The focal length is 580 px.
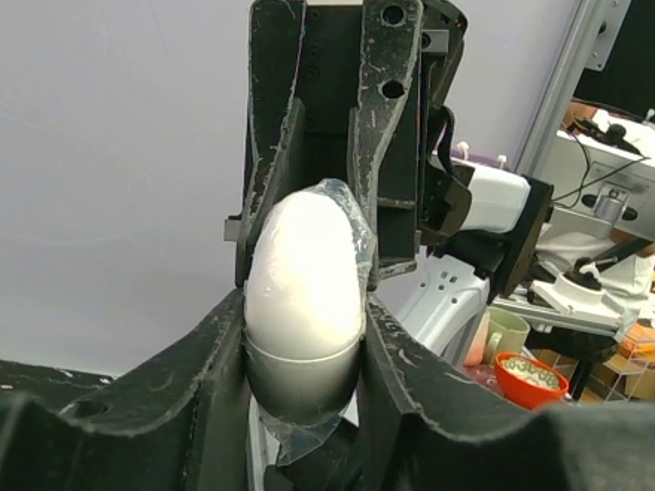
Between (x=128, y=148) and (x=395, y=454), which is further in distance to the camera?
(x=128, y=148)

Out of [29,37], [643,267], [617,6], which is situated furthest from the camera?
[643,267]

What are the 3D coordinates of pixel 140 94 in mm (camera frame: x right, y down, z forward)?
(-222, -180, 678)

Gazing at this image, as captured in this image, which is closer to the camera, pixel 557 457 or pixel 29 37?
pixel 557 457

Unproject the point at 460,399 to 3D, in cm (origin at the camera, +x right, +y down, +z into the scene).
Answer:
(1.8, 2.1, 8.1)

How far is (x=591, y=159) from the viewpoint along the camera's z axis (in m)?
0.935

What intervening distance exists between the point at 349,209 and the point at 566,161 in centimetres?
88.7

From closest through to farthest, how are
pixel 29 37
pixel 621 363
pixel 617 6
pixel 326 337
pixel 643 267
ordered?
1. pixel 326 337
2. pixel 29 37
3. pixel 617 6
4. pixel 643 267
5. pixel 621 363

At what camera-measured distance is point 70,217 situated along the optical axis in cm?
71.3

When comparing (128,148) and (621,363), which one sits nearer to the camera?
(128,148)

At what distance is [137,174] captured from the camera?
711mm

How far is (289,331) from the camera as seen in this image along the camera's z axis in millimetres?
113

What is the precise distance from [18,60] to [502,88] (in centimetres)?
59.0

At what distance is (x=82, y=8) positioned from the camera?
2.077 ft

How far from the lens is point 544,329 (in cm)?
136.9

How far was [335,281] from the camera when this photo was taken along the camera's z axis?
0.391ft

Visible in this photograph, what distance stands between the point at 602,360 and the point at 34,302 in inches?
55.80

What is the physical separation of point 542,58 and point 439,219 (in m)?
0.511

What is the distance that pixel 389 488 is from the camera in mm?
76

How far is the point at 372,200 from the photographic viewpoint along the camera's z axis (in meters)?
0.166

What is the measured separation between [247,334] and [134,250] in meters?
0.670

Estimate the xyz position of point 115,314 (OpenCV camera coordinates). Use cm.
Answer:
(-28.4, 9.3, 76.9)

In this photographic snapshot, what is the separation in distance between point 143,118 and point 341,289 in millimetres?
633
